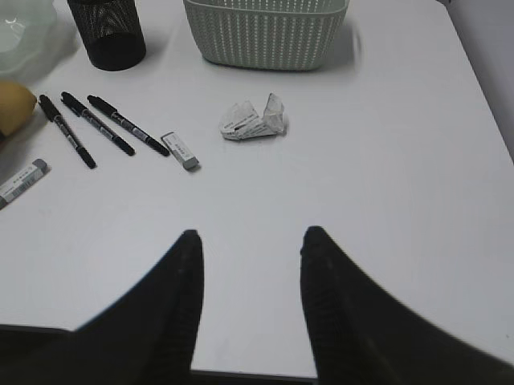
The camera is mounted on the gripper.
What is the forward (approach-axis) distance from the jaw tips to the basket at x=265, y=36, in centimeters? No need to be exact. 39 cm.
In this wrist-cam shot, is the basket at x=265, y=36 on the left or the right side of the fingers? Right.
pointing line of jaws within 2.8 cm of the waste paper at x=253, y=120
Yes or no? No.
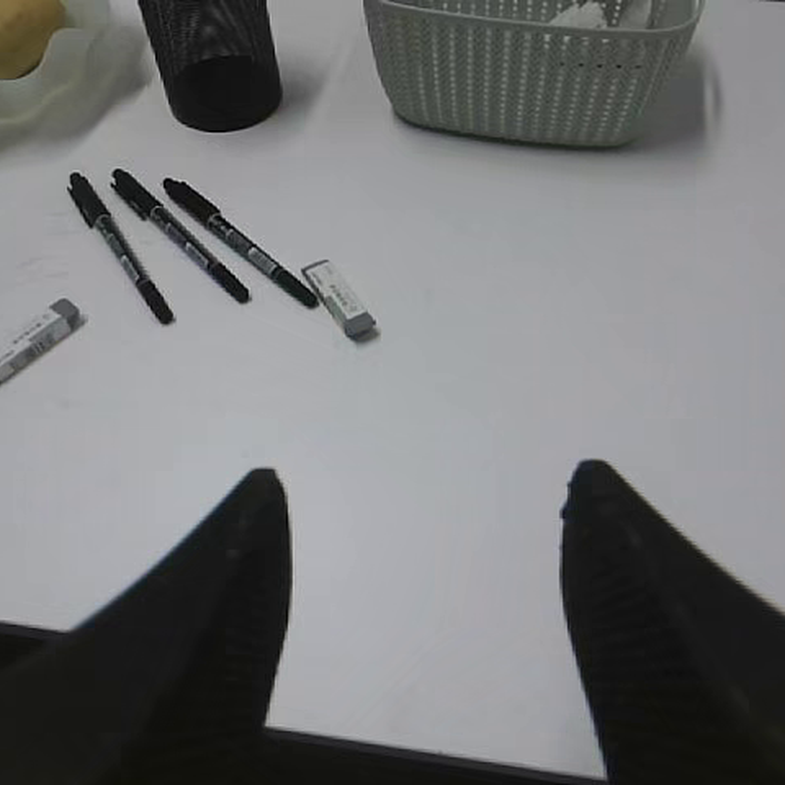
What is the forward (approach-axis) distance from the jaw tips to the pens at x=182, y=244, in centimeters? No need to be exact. 34 cm.
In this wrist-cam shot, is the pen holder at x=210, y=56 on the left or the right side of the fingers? Left.
